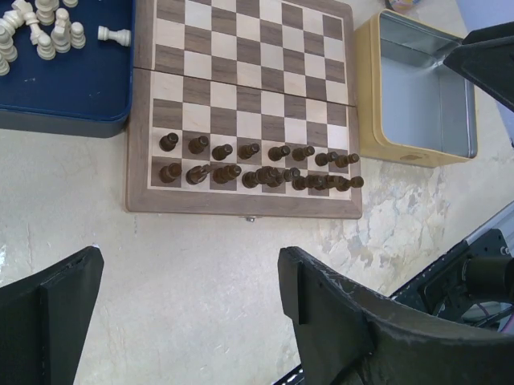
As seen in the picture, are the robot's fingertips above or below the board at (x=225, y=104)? below
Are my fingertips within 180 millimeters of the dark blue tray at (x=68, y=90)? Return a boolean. false
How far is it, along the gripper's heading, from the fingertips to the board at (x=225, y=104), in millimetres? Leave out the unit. 245
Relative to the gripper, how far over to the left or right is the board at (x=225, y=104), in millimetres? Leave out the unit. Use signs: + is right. 22
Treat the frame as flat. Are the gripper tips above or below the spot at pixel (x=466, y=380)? above
